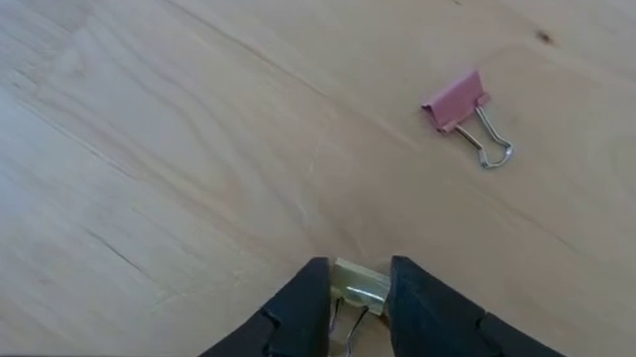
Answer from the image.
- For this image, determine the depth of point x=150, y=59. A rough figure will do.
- About 4 in
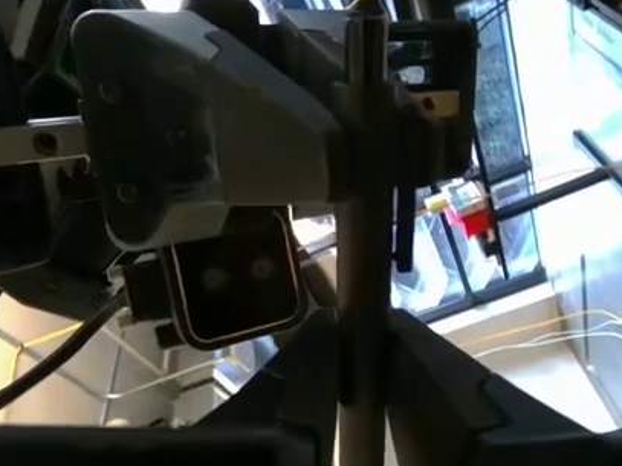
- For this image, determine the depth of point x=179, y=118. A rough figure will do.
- About 5 in
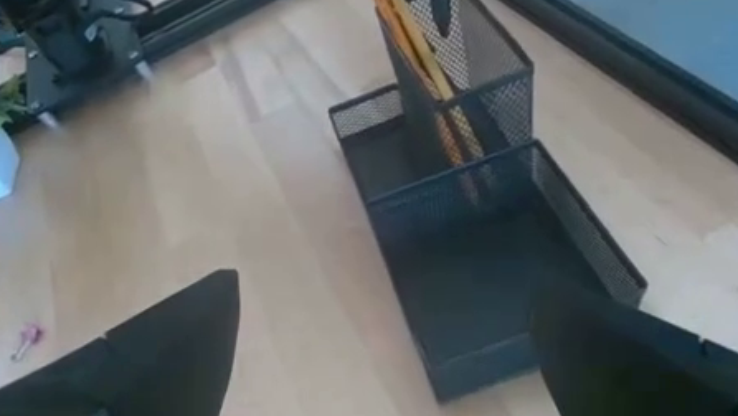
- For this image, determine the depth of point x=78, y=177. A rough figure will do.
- About 18 in
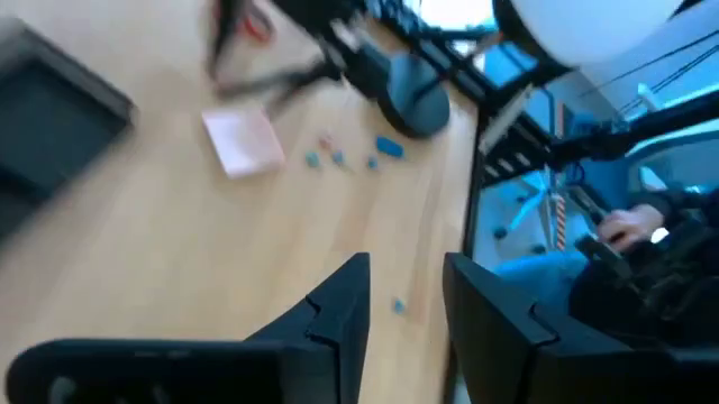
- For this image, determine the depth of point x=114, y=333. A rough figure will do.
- About 13 in
